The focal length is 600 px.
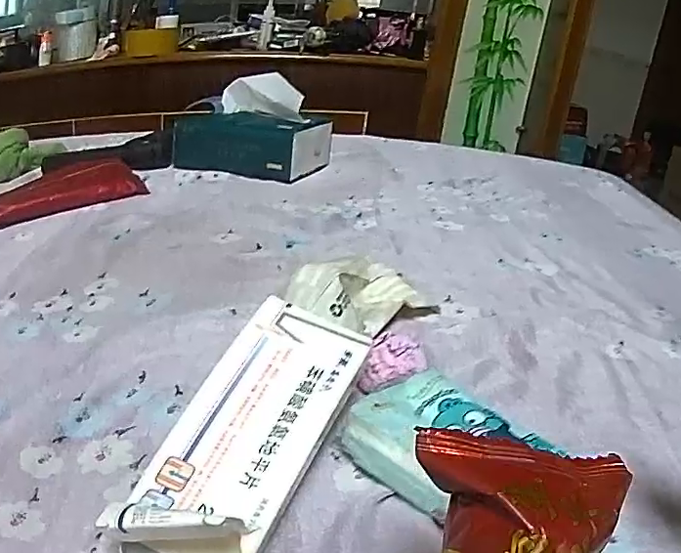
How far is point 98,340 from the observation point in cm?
30.6

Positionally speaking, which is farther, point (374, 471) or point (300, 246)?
point (300, 246)

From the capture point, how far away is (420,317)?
34.0 centimetres

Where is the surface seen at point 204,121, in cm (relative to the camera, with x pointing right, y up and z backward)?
(-14.6, 16.3, -60.3)

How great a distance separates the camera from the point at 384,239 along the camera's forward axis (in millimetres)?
449

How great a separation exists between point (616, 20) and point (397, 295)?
190.33 inches

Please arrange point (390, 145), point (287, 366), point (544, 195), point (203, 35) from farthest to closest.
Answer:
point (203, 35) > point (390, 145) > point (544, 195) > point (287, 366)

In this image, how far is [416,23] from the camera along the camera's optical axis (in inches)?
45.35

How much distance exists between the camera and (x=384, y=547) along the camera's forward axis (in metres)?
0.184

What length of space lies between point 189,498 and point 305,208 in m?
0.354

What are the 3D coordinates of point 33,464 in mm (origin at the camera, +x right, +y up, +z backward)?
(-130, -65, -217)

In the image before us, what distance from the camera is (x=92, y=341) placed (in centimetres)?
30.5

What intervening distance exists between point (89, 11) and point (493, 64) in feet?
2.943

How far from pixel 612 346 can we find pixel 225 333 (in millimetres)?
219

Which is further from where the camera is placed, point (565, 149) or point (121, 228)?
point (565, 149)

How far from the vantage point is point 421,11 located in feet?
3.882

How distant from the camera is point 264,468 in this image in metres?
0.191
